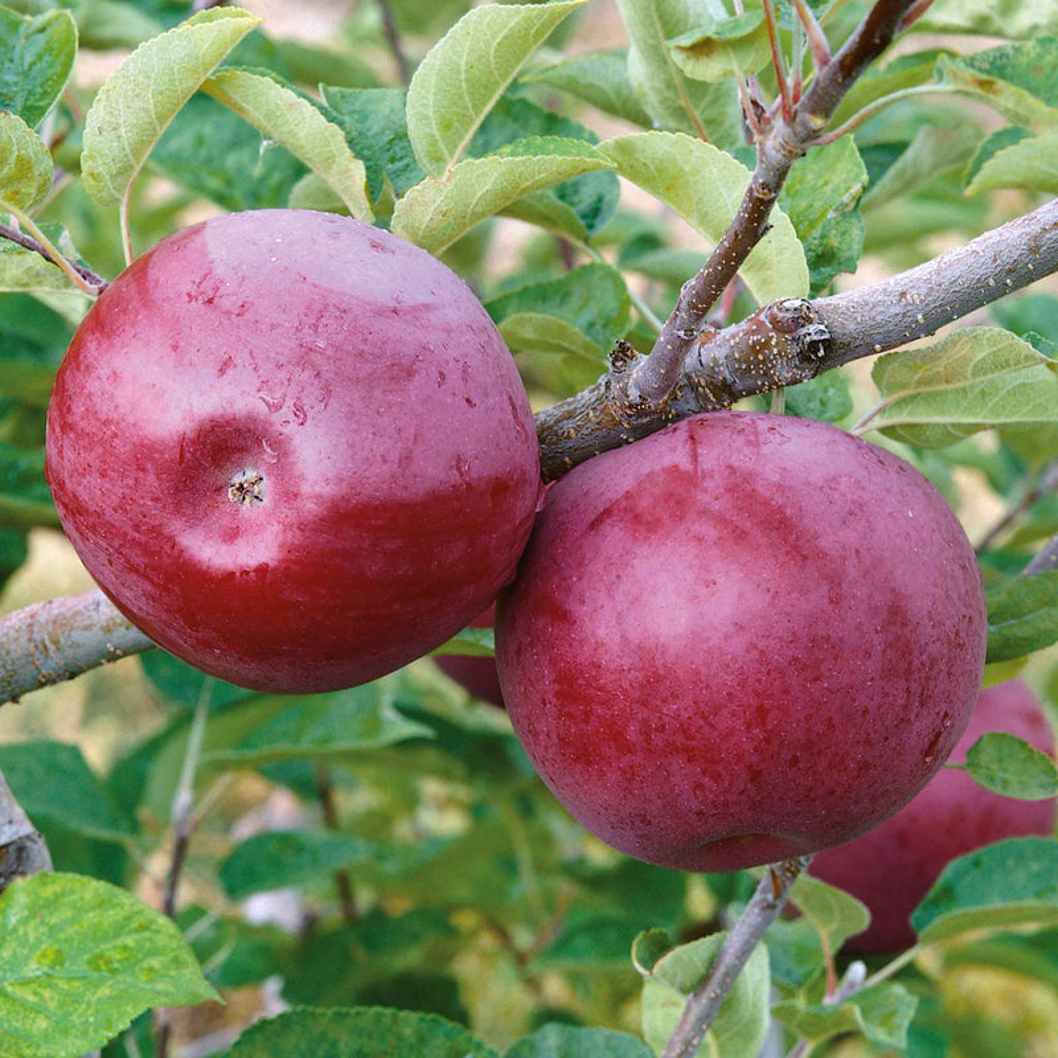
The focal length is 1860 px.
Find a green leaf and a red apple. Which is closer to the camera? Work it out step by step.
Green leaf: at (325, 729), depth: about 44.1 cm
Red apple: at (294, 448), depth: about 27.3 cm
Comparison: 27.3 < 44.1
Closer to the camera: red apple
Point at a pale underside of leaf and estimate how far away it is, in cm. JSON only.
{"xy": [486, 191], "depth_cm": 30.3}
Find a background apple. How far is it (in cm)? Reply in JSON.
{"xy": [742, 639], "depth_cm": 28.4}
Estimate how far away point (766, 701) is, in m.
0.285
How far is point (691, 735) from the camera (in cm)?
28.8
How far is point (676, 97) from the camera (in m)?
0.374
